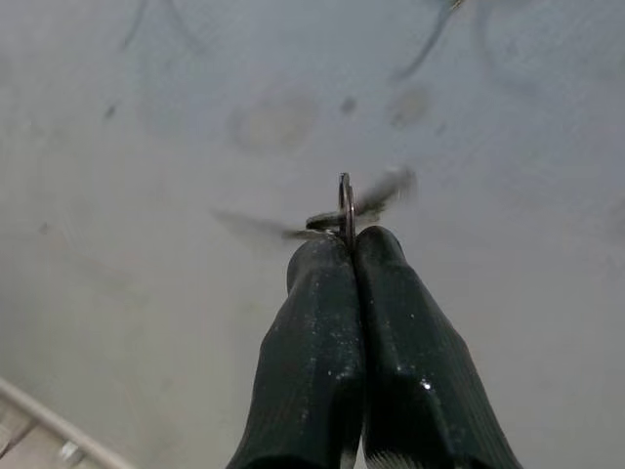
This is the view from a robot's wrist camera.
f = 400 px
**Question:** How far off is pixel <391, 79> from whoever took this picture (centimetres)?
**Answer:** Approximately 23.6cm.

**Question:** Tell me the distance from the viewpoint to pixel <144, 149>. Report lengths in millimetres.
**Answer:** Somewhere near 362mm.

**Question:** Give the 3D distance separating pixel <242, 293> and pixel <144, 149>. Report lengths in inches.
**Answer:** I'd say 6.3in.

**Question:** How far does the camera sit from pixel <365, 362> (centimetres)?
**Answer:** Maybe 6.1cm.

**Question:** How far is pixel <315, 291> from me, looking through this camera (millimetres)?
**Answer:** I'd say 69mm.

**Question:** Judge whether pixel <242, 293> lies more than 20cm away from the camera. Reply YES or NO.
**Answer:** YES

